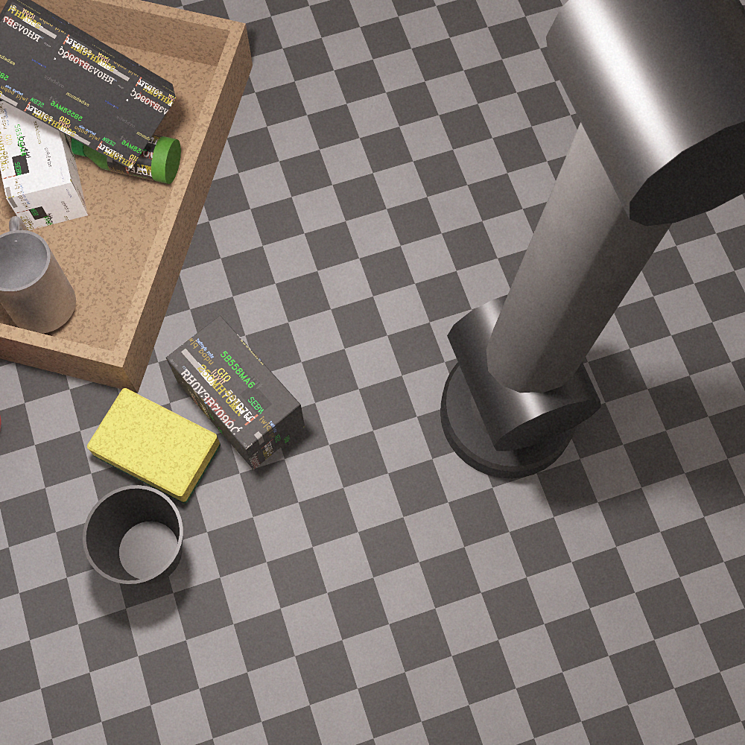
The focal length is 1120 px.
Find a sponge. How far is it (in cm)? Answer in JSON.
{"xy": [154, 445], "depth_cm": 107.4}
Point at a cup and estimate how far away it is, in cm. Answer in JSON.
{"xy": [134, 536], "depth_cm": 107.3}
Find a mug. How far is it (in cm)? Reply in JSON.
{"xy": [42, 294], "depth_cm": 107.3}
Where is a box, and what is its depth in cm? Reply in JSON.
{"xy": [38, 170], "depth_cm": 112.8}
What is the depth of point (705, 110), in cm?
55.0
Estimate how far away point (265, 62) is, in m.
1.26
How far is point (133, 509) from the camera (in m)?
1.05
